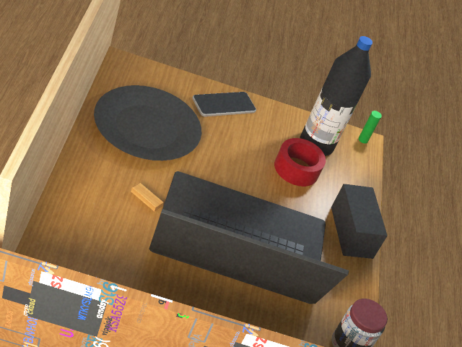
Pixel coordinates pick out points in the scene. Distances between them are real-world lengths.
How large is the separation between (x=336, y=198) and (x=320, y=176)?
101 mm

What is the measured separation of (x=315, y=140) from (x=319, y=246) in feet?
1.001

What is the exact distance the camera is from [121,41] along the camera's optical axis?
3452 mm

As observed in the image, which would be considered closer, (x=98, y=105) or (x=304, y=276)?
(x=304, y=276)

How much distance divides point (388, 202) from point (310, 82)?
0.677m

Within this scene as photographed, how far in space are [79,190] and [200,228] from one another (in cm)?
35.9

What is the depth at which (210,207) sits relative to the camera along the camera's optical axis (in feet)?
5.922

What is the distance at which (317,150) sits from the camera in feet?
6.483

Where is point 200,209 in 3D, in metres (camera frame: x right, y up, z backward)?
(-0.064, -0.074, -1.792)

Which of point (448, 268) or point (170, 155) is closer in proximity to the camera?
point (170, 155)

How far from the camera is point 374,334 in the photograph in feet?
5.194

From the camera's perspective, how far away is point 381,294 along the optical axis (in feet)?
9.445

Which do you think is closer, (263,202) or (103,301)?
(103,301)

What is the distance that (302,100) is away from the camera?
11.532ft

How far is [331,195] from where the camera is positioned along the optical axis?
195.5 cm

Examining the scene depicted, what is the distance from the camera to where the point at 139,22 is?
3.576 metres

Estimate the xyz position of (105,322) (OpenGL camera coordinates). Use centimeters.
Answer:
(-20.2, -23.8, -138.3)
